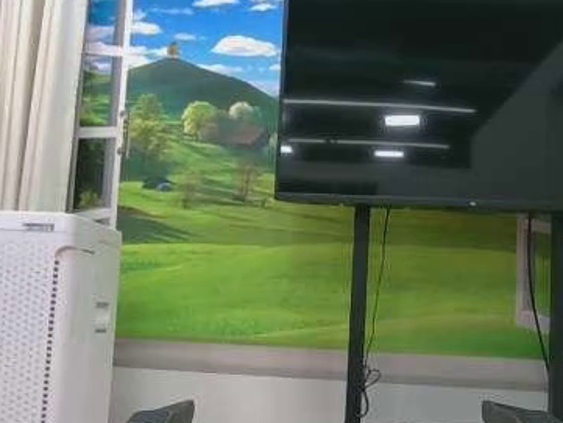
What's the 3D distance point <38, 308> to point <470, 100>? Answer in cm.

Approx. 109.6 cm

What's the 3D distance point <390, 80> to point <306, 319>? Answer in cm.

Approx. 68.4 cm

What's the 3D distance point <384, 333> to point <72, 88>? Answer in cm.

Approx. 115.9 cm

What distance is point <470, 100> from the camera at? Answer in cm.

Approx. 148.9 cm

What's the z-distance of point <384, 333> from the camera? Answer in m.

Approx. 1.674 m

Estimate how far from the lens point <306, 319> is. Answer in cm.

Approx. 171.6 cm

